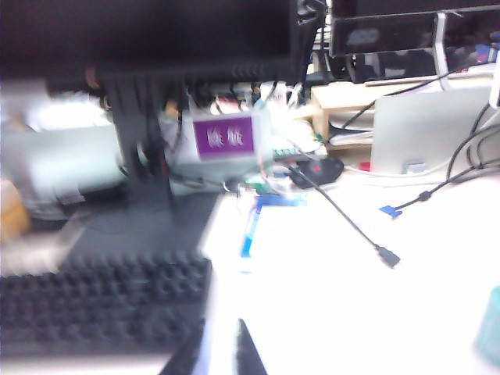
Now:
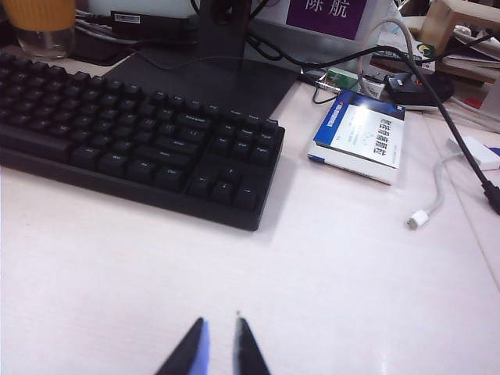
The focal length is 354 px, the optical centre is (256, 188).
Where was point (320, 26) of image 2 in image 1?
[225, 154]
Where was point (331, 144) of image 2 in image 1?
[253, 253]
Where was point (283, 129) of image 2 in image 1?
[210, 261]
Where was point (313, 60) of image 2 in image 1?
[229, 176]
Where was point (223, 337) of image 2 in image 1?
out of view
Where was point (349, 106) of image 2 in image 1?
[264, 210]
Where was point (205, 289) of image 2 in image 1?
out of view
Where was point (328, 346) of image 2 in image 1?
out of view
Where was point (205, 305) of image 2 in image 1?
out of view
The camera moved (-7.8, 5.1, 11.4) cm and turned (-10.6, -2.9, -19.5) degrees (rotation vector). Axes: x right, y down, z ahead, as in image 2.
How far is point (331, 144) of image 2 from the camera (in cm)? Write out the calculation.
In image 1: (253, 253)
Lens distortion: small
With the camera's turn undone = (253, 253) rotated by (10.6, 2.9, 19.5) degrees = (260, 186)
Parallax in x = 260 - 331 = -71 px
Pixels from centre = 260 - 256 = 4 px
Depth = (focal length · move right - pixels from centre · move ahead) / parallax = (354 · (-7.8) - 4 · 11.4) / (-71) = (-2761.2 - 45.6) / (-71) = -2806.8 / (-71) = 39.5 cm
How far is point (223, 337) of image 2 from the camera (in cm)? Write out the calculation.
In image 1: out of view, so can't triangulate
Estimated depth ≈ 22.1 cm
